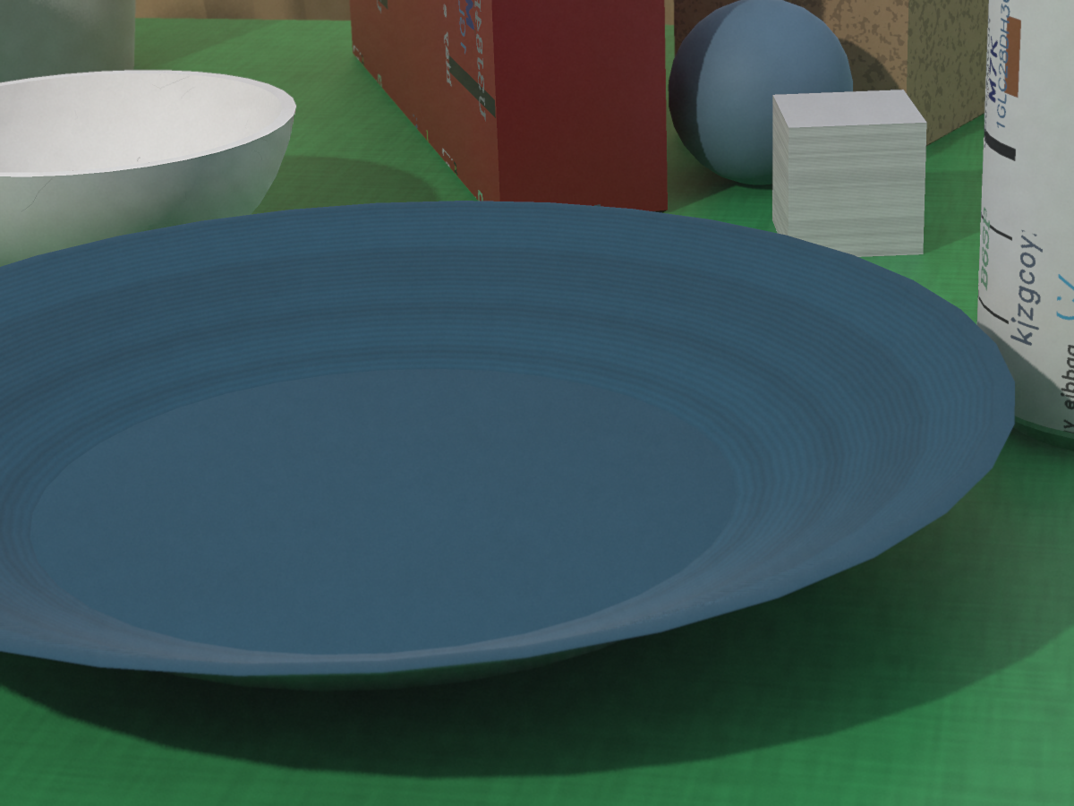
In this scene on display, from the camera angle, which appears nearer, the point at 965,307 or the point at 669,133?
the point at 965,307

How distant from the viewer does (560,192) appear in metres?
0.514

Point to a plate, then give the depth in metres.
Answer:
[458, 436], 0.391 metres

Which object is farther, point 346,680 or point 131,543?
point 131,543

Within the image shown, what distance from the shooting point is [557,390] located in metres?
0.410

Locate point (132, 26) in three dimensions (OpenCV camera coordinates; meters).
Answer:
(-0.117, -0.109, 0.668)

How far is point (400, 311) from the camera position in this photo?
1.424ft

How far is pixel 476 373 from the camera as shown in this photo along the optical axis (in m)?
0.419

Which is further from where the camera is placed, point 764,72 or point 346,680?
point 764,72

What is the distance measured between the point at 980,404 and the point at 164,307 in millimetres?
159

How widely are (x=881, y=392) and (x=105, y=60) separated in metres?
0.349

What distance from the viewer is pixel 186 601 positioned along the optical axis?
336mm

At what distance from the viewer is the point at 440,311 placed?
43.4cm

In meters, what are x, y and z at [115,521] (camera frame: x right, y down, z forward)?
(-0.066, 0.019, 0.363)

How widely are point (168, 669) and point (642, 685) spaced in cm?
7.2

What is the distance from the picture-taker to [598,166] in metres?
0.514

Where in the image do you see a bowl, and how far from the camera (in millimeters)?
[132,134], 529 millimeters

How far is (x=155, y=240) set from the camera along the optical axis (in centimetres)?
43.9

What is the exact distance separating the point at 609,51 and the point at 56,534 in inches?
7.79
